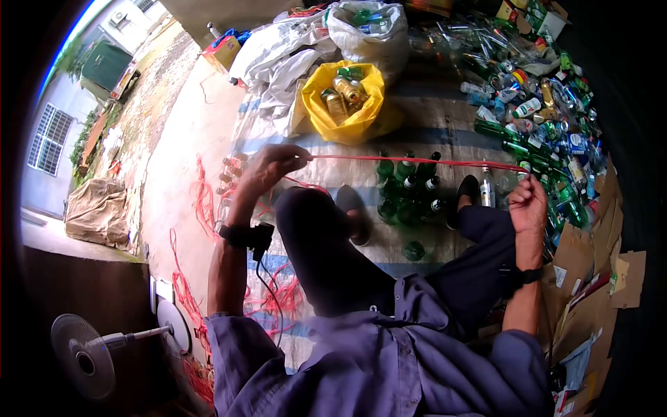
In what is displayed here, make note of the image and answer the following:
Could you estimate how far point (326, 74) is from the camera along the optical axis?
808 millimetres

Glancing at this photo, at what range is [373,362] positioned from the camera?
0.776 ft

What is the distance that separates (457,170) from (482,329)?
2.223ft

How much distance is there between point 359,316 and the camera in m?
0.410

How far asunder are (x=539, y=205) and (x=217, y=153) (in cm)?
146.0

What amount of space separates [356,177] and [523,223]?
2.309ft

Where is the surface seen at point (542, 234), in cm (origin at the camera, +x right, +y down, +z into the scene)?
(35.4, 4.6, 26.6)

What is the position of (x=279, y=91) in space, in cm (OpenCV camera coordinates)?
(-33.4, -56.7, 89.2)

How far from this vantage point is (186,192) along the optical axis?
3.622 ft

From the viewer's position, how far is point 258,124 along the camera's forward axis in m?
1.088

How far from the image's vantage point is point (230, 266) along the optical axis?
0.306 meters

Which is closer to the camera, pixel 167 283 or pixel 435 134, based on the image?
pixel 435 134

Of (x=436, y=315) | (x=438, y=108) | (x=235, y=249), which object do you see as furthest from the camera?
(x=438, y=108)

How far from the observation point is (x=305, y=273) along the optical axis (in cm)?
44.4

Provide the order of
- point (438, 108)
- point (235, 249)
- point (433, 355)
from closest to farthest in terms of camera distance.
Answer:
point (433, 355) → point (235, 249) → point (438, 108)

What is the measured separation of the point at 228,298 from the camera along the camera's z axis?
0.292 metres

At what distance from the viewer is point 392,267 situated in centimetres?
82.5

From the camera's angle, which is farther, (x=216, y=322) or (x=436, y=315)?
(x=436, y=315)

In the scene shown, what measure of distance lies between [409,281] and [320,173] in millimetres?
639

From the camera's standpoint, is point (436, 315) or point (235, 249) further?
point (436, 315)

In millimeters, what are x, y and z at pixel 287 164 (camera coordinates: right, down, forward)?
(-103, -76, 351)

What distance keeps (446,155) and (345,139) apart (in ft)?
1.517

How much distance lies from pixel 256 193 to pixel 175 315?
134.5 cm
